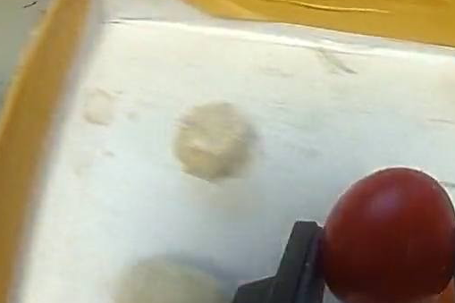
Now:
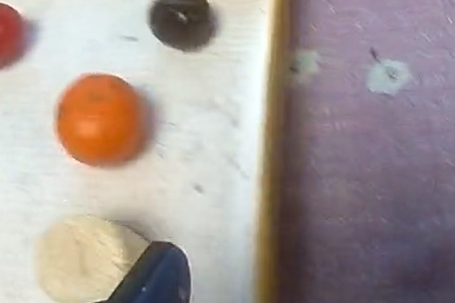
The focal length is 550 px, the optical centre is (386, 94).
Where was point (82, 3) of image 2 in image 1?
[372, 129]
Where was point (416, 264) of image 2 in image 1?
out of view
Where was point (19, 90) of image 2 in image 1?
hidden
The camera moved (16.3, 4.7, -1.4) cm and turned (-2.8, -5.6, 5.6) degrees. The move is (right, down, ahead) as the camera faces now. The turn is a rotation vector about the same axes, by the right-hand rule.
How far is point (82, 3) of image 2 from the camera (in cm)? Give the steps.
Same point in image 1: (372, 129)
Lens distortion: too large to triangulate
Depth ≈ 23.4 cm
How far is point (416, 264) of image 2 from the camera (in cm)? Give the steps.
Same point in image 1: out of view, so can't triangulate
Depth ≈ 18.6 cm
